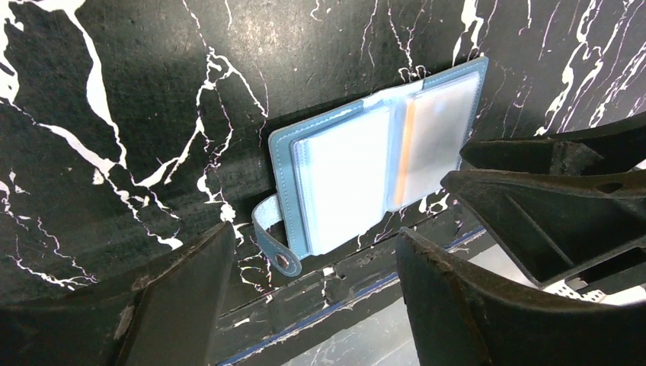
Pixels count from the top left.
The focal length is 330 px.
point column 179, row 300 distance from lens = 9.2 centimetres
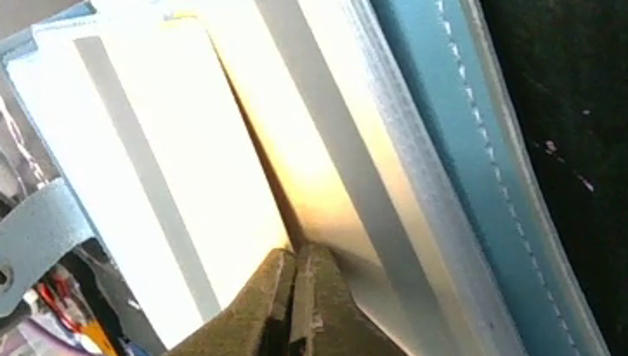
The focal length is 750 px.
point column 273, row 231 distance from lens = 15.0 centimetres
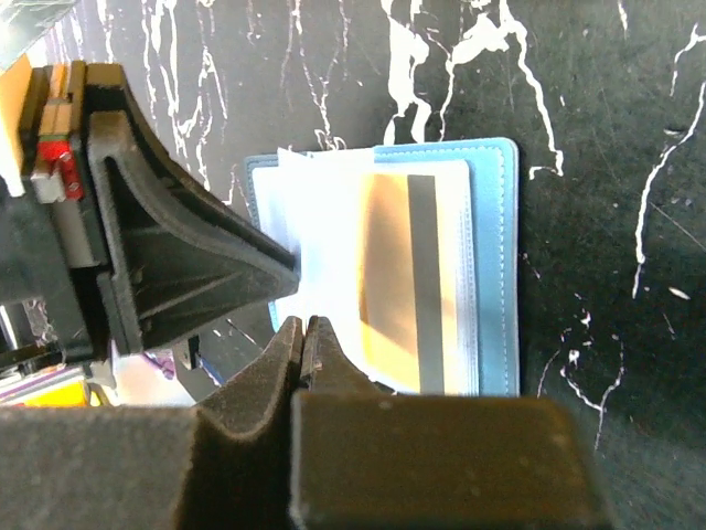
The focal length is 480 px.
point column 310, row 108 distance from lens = 21.3 centimetres
